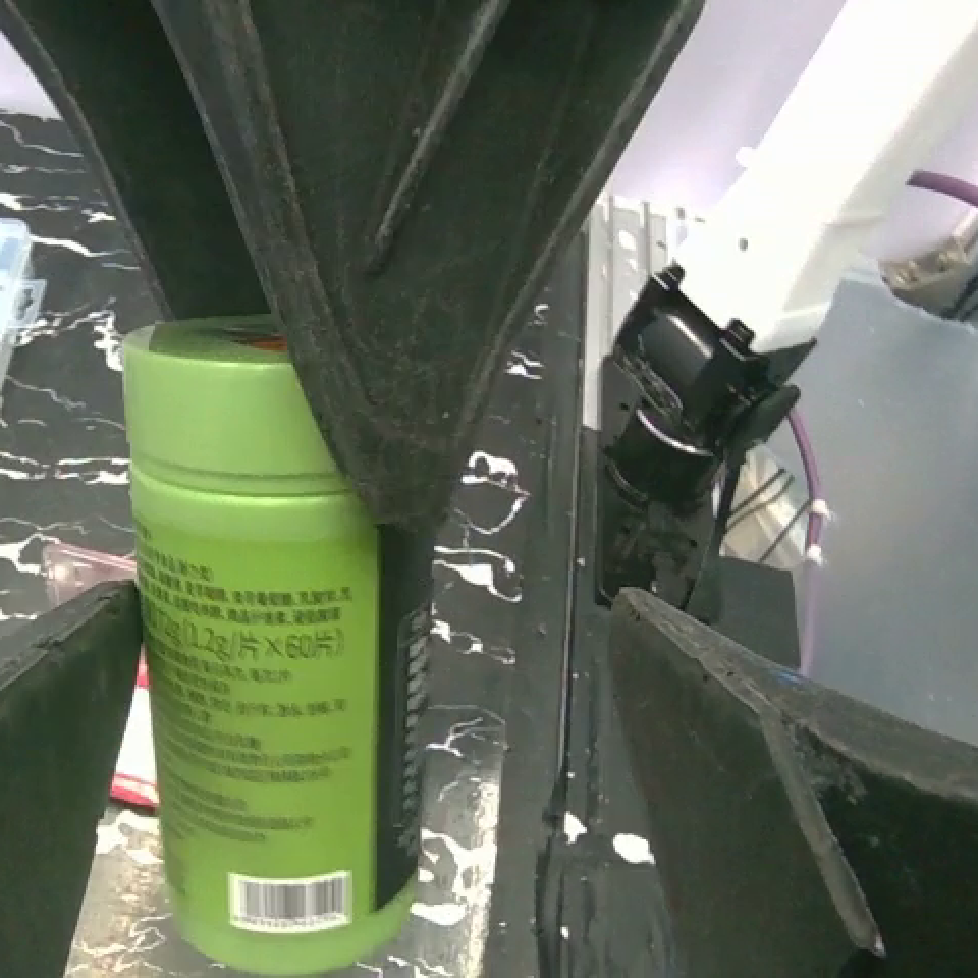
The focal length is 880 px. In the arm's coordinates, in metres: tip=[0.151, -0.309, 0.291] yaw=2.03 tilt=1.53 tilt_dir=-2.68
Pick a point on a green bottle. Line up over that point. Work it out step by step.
Green bottle: at (284, 585)
Spot straight below the gripper: (371, 602)
Error right in the picture ≈ -0.015 m
Error up in the picture ≈ -0.013 m
Picture right, in the arm's axes = (cos(yaw), sin(yaw)) = (cos(2.03), sin(2.03)) = (-0.443, 0.896)
Picture up, in the arm's axes = (-sin(yaw), cos(yaw)) = (-0.896, -0.443)
Move = error right × picture right + error up × picture up = -0.015 × (-0.443, 0.896) + (-0.013) × (-0.896, -0.443) = (0.018, -0.008) m
Target = tip + move = (0.151, -0.309) + (0.018, -0.008) = (0.169, -0.317) m
Distance to move = √(0.018² + (-0.008)²) = 0.01970 m
Lined up before moving (within 0.02 m)? 0.01970 < 0.02, so yes
